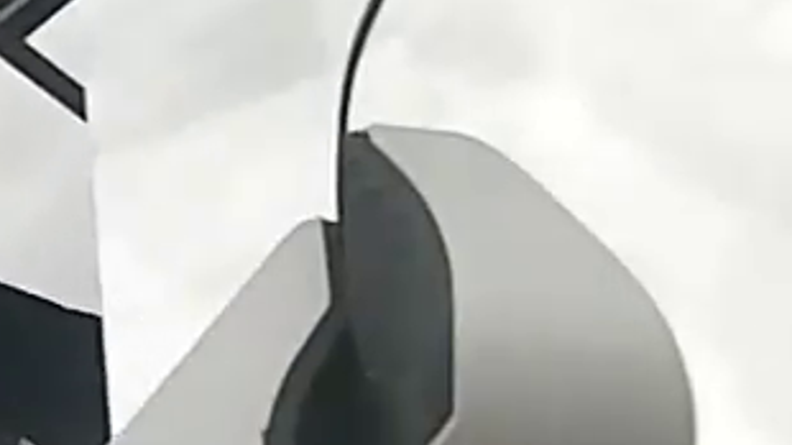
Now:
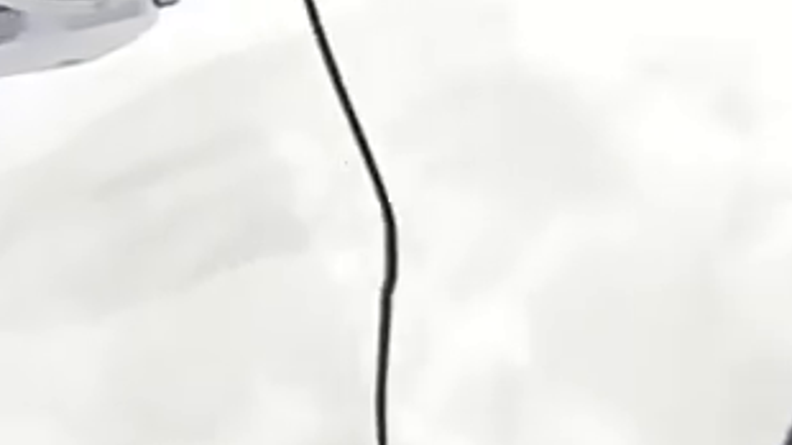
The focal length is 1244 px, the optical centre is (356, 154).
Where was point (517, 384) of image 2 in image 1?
[698, 287]
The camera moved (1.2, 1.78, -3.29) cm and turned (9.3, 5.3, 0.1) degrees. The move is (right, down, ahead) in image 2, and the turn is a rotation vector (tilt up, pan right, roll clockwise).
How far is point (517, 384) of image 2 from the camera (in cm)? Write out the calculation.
In image 1: (698, 287)
Lens distortion: small
Without the rotation = (698, 287) rotated by (-9.3, -5.3, -0.1) degrees = (586, 491)
Shift in y = 491 - 384 = 107 px
Pixels from centre = 491 - 154 = 337 px
Depth = (focal length * move down - pixels from centre * move ahead) / shift = (1244 * 1.78 - 337 * (-3.29)) / 107 = (2214.32 - (-1108.73)) / 107 = 3323.05 / 107 = 31.1 cm
